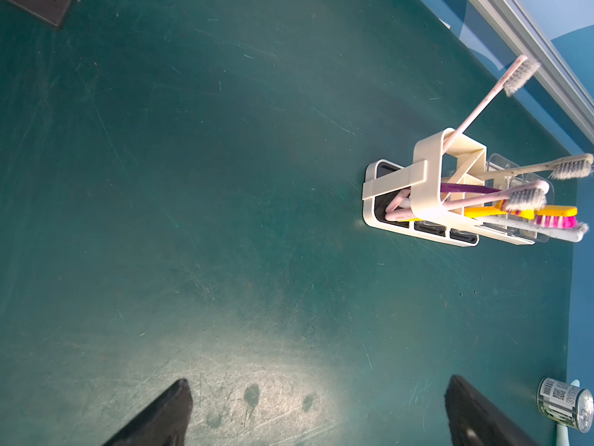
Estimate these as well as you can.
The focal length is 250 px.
1. Determine the axial distance between the fingertips and the white bristle brush at column 524, row 66. In inches, please.
6.2
2. For the next grasp on the white bristle brush at column 524, row 66, shift left or shift right?
right
